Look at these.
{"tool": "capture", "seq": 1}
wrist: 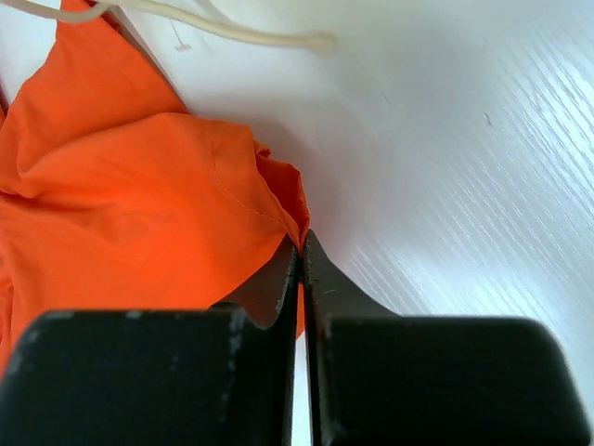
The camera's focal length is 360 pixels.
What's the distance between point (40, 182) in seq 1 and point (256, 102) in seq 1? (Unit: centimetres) 16.4 cm
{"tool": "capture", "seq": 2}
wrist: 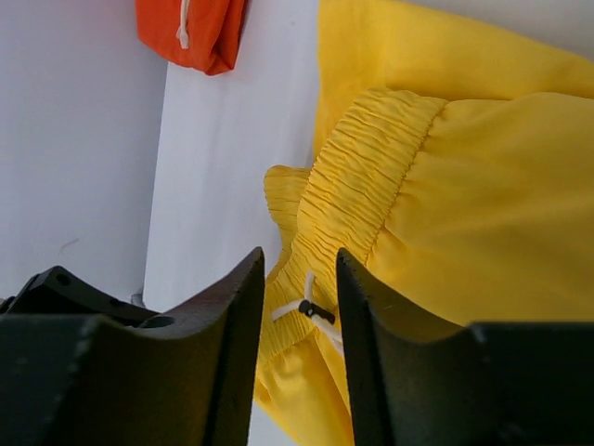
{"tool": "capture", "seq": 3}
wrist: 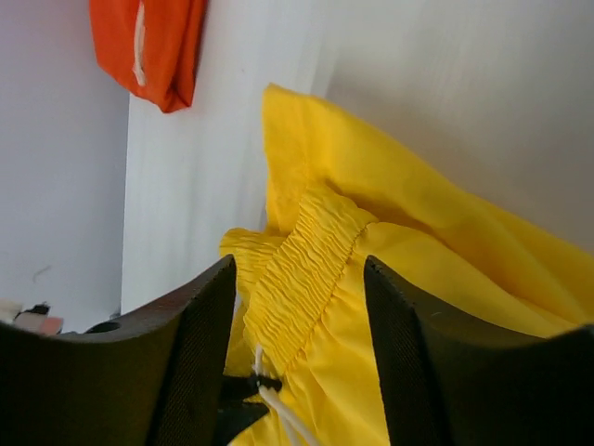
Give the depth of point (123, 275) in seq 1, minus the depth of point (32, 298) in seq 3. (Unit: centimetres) -36.2 cm
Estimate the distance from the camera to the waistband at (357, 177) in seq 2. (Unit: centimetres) 19.6 cm
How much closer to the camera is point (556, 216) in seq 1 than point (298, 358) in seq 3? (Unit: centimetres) 6.1 cm
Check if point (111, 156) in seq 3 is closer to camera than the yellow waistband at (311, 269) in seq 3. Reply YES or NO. NO
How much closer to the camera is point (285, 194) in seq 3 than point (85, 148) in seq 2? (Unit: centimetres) 35.1 cm
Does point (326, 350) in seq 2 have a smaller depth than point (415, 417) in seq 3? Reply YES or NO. NO
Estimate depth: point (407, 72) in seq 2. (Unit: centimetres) 18.3 cm
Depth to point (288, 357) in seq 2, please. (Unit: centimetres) 24.3 cm
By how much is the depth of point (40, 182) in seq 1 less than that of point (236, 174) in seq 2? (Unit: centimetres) 16.6 cm
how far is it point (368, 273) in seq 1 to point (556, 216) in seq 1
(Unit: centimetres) 9.4 cm
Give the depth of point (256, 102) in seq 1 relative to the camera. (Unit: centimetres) 20.2 cm
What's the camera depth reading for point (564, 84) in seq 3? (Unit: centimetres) 15.9 cm
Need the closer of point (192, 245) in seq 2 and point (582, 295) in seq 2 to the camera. Point (582, 295) in seq 2
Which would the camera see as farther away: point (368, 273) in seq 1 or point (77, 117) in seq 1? Point (77, 117) in seq 1
